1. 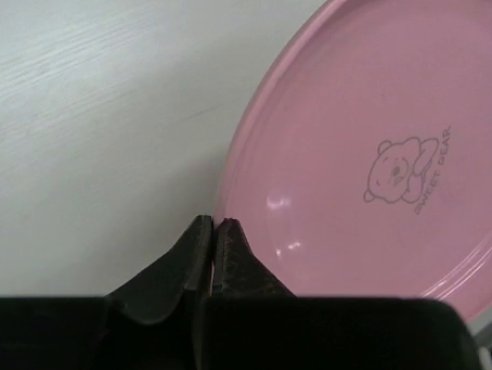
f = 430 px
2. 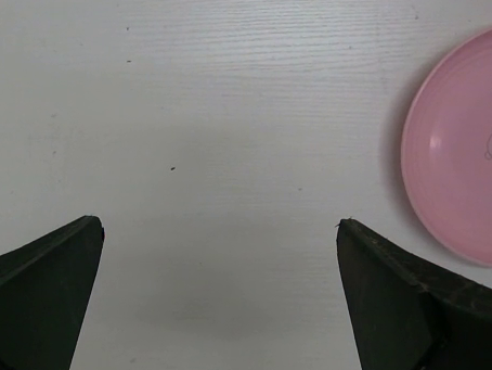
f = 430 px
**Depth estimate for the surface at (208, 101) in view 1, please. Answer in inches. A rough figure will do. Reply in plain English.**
Estimated at 15 in.

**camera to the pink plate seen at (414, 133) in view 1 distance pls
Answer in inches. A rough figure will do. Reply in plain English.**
7 in from the camera.

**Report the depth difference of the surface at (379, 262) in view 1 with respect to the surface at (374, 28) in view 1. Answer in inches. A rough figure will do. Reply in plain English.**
by 2 in

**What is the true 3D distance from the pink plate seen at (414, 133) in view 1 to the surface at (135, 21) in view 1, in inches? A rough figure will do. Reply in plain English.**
The distance is about 11 in.

